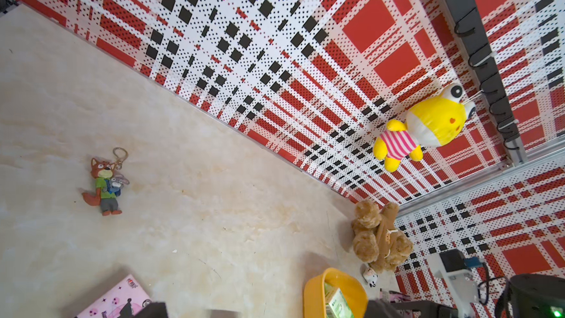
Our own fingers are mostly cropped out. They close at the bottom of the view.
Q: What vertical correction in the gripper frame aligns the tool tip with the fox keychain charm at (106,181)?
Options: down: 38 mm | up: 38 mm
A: down: 38 mm
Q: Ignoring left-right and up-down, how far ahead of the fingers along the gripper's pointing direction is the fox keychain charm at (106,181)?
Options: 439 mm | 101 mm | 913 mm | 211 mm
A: 211 mm
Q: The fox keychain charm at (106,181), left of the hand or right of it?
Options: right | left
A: left
